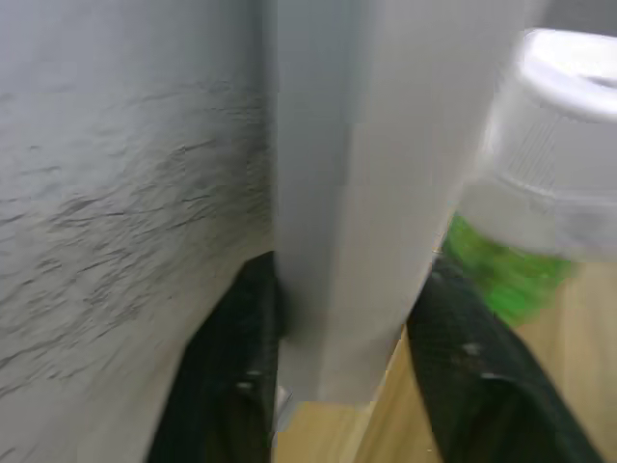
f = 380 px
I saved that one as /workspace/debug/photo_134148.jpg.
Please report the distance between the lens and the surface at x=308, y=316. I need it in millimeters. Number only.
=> 76
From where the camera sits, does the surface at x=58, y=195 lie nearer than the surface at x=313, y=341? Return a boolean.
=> true
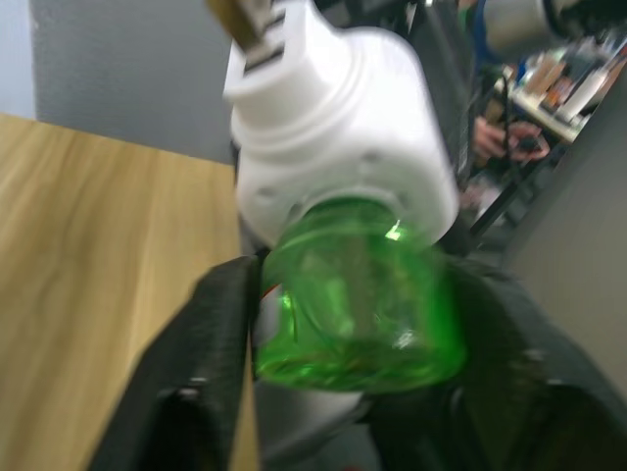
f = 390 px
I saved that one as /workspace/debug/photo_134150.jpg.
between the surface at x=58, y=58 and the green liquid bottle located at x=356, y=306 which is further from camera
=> surface at x=58, y=58
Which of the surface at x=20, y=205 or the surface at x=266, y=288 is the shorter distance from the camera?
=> surface at x=266, y=288
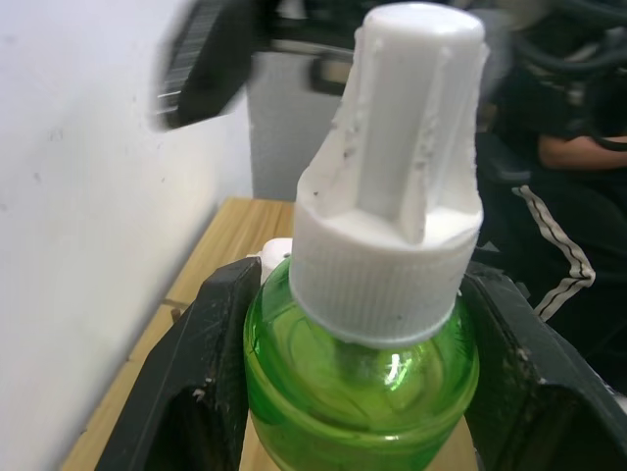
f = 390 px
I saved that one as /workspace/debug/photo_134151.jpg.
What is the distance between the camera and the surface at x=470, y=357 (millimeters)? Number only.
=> 67
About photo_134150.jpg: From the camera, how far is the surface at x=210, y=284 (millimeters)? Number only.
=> 78
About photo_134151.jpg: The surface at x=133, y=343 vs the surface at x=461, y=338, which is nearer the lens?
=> surface at x=461, y=338
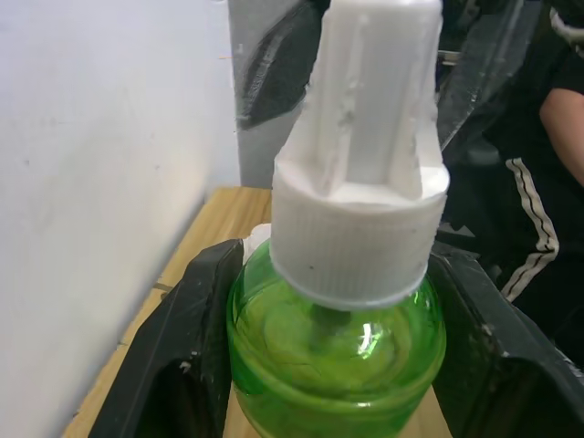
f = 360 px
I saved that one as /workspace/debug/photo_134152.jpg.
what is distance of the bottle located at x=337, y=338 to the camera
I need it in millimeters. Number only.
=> 62
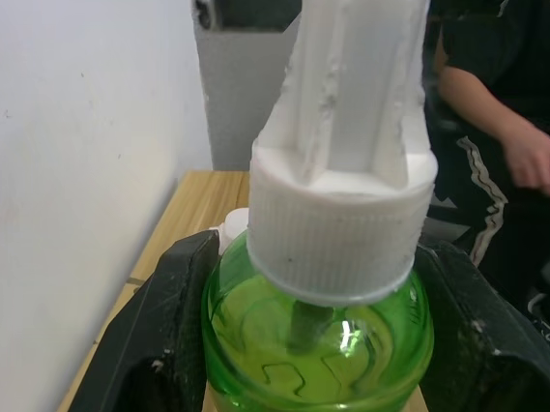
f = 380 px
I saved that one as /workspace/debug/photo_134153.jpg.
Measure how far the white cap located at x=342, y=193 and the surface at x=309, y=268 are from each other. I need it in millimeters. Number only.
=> 13
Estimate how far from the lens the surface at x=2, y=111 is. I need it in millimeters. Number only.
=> 247
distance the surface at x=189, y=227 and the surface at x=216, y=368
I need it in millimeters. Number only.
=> 404
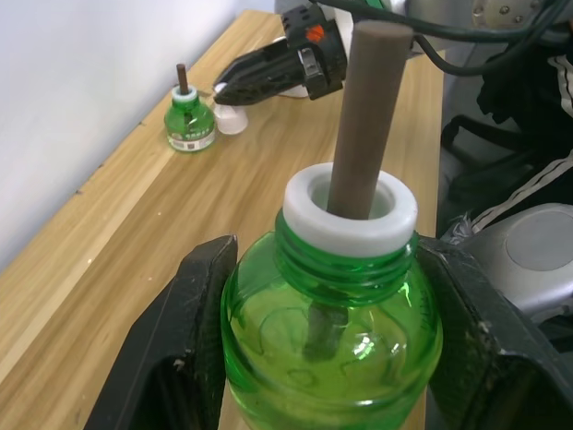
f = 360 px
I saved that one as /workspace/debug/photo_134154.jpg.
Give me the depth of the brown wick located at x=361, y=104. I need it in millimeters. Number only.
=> 55
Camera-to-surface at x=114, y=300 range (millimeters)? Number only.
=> 236
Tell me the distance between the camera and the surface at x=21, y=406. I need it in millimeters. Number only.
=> 197
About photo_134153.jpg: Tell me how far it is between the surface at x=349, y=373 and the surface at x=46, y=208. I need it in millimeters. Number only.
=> 292
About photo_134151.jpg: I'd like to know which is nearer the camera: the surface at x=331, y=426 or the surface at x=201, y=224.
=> surface at x=331, y=426
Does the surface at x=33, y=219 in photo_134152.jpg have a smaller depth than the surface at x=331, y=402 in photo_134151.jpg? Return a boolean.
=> false
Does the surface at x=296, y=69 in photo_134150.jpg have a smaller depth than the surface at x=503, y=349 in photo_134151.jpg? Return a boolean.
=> false
